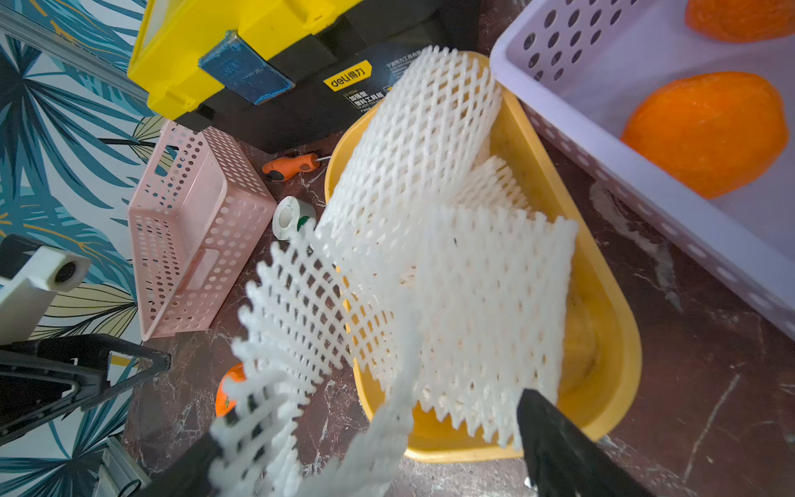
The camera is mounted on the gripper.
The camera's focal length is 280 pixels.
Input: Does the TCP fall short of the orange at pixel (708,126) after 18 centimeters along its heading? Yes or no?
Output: no
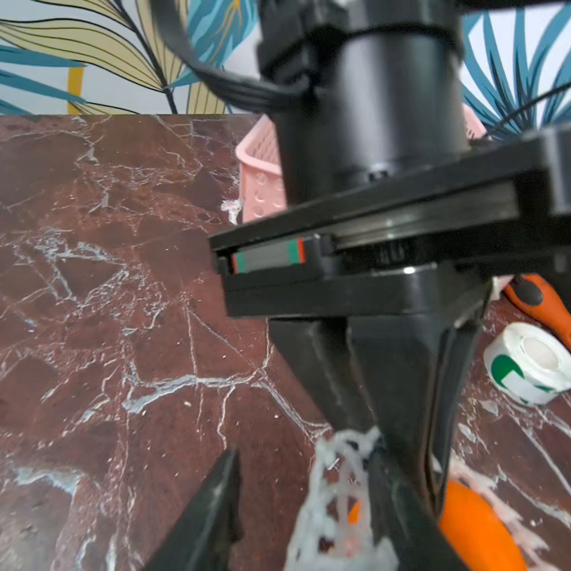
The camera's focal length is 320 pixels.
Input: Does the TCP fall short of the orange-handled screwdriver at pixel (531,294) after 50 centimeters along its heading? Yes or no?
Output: no
